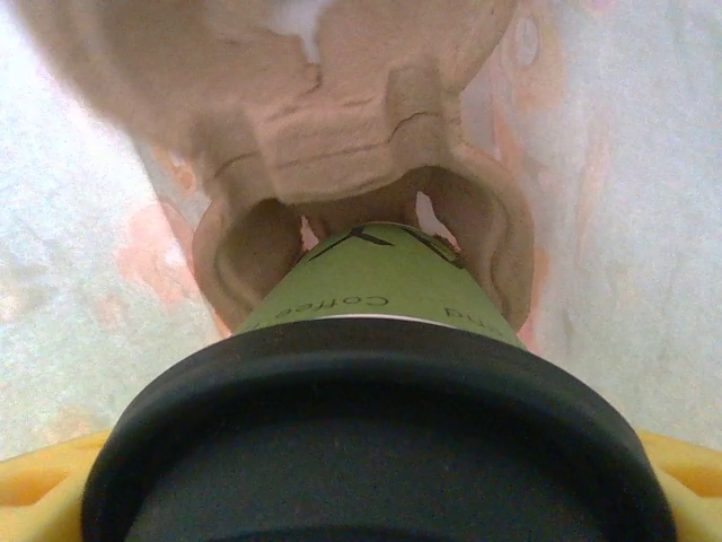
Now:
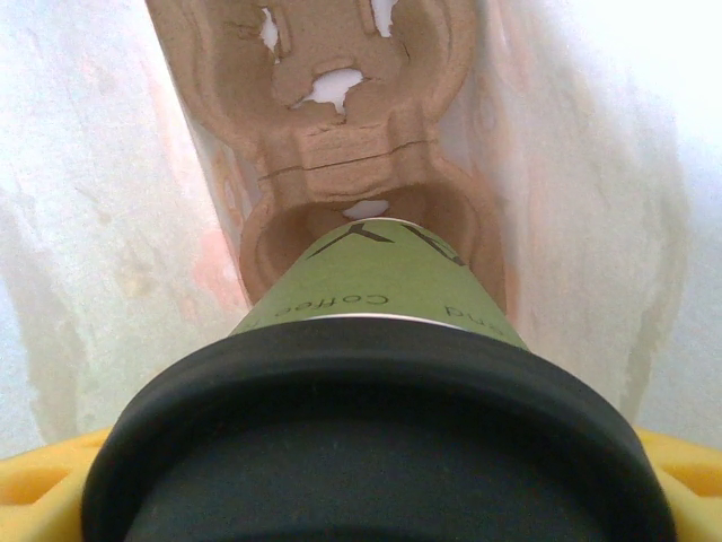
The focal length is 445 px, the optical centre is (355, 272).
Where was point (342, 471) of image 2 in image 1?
on the gripper
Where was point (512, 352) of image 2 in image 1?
on the gripper
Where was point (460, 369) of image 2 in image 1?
on the gripper
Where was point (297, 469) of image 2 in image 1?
on the gripper
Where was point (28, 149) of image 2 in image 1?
out of view
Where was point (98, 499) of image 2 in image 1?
on the gripper
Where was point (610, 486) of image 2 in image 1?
on the gripper
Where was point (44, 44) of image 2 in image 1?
out of view
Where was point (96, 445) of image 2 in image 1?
on the gripper
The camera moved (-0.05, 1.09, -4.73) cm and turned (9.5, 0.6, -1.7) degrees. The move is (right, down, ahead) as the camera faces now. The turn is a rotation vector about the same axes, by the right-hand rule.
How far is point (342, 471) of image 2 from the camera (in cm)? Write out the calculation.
In image 1: it moves with the camera, so can't triangulate
Depth ≈ 4.8 cm
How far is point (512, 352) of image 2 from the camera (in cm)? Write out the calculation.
In image 1: it moves with the camera, so can't triangulate
Depth ≈ 5.8 cm
